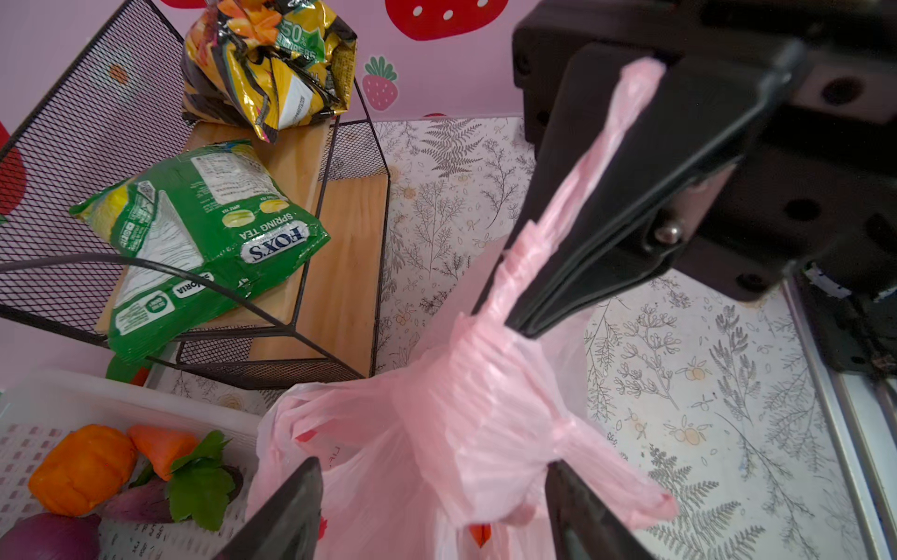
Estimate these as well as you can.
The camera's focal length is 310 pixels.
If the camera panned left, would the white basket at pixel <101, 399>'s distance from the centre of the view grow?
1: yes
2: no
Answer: 2
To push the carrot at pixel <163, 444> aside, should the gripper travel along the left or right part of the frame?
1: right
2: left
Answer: 2
